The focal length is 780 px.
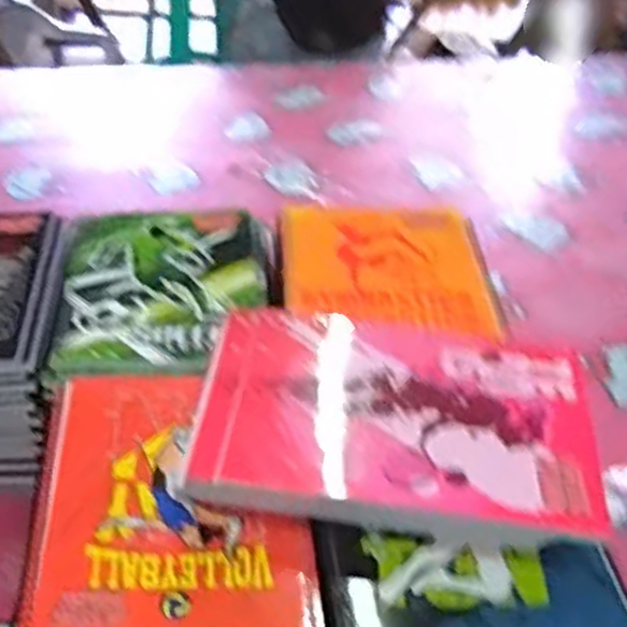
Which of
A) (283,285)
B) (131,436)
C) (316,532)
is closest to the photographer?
(316,532)

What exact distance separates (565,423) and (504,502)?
7.2cm

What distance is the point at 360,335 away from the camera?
1.642 feet

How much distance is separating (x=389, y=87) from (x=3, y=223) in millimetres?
727

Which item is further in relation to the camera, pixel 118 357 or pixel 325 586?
pixel 118 357

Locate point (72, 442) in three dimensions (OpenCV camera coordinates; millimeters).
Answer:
(-146, 78, 456)

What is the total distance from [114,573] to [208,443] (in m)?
0.091

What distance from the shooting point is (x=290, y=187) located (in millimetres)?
953

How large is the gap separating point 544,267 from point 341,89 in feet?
1.582

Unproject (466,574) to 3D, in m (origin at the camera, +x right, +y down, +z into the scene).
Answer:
(0.080, 0.138, 0.412)

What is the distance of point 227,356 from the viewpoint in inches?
19.47

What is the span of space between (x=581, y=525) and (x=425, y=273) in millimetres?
266

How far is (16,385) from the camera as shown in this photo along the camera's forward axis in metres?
0.516

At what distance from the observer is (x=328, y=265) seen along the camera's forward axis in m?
0.631

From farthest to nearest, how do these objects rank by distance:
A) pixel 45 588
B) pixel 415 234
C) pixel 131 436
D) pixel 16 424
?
pixel 415 234 > pixel 16 424 > pixel 131 436 > pixel 45 588

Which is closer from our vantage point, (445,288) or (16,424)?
(16,424)

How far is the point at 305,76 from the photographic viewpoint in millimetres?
1232

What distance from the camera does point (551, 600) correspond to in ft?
1.325

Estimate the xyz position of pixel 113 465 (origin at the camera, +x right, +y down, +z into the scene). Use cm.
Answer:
(-11.9, 9.0, 44.8)

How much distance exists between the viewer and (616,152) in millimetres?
1090

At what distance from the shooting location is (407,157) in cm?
105.8

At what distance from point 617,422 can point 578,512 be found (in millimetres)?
312
